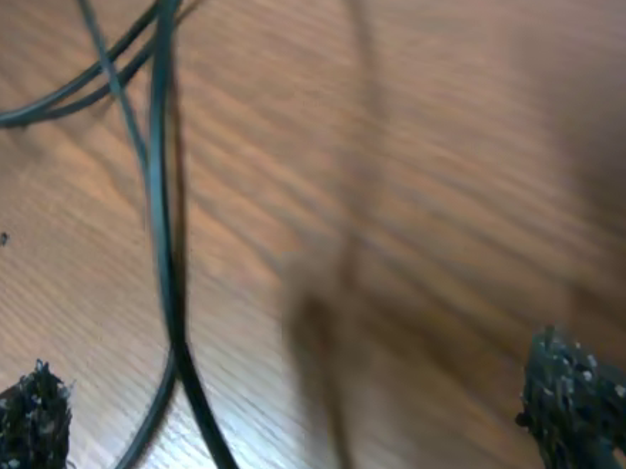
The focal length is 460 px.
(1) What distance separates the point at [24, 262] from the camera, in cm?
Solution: The depth is 19.2cm.
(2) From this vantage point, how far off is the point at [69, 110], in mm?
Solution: Somewhere near 213mm.
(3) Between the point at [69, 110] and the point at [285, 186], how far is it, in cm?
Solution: About 11.7cm apart.
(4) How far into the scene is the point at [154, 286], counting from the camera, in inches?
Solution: It's 7.1in away.
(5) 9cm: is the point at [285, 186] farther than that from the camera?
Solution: yes
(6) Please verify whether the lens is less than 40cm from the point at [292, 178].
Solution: yes
